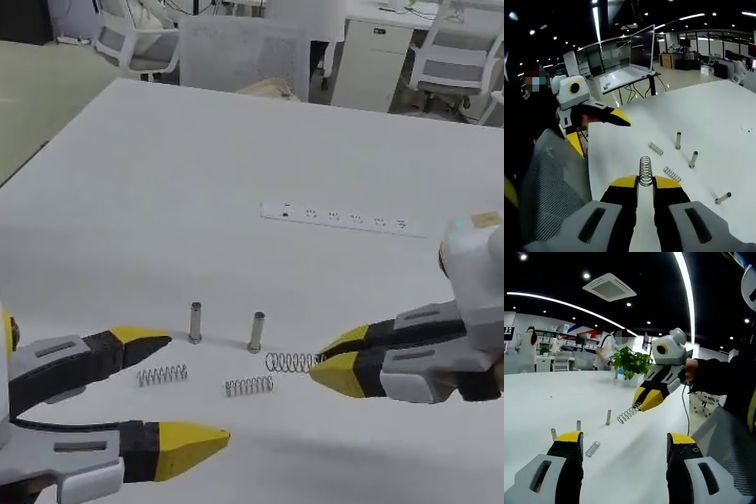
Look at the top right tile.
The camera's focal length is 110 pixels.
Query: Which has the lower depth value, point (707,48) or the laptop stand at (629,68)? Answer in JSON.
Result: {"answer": "laptop stand at (629,68)"}
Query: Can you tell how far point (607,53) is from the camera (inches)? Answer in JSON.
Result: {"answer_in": 199.8}
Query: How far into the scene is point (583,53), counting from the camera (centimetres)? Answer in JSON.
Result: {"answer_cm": 485.6}
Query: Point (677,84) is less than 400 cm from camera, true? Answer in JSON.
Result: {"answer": true}
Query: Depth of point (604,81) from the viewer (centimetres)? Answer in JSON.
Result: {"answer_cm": 59.4}
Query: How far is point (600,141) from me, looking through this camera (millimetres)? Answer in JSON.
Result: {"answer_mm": 407}
